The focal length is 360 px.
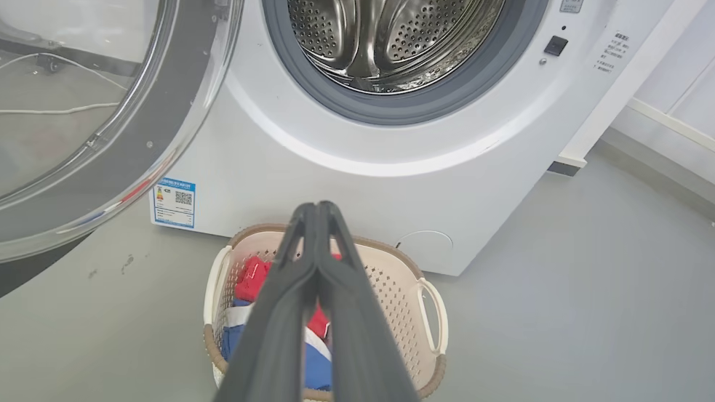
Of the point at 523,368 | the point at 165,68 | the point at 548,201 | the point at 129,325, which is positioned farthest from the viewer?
the point at 548,201

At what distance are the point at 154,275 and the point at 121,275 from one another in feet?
0.169

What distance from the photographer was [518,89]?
0.502m

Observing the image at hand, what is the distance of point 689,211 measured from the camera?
1.422m

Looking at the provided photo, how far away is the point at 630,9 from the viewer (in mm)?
419

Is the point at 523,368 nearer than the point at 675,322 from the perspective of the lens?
Yes

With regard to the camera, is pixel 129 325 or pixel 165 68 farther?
pixel 129 325

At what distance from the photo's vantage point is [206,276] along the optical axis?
60.8 cm

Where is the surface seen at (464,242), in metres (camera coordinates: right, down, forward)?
(0.199, 0.077, 0.688)

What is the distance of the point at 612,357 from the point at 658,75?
1.482 m

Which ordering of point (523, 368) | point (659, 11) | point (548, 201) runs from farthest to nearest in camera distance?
1. point (548, 201)
2. point (523, 368)
3. point (659, 11)

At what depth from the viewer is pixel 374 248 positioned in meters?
0.581

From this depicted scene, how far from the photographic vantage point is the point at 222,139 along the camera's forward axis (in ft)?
1.658

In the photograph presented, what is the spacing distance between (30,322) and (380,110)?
1.930 feet

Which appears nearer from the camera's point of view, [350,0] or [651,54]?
[350,0]

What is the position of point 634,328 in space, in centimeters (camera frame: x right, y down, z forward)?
(63.2, 29.3, 84.4)

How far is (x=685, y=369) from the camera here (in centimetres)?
79.1

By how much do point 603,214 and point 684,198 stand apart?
65.2 cm

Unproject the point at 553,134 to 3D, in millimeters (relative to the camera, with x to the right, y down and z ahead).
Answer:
(284, -98, 531)

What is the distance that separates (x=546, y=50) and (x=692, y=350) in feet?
2.769

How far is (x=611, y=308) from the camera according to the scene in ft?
2.852

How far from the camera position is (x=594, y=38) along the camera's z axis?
446mm

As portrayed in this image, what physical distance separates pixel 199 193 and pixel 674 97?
2.024 metres
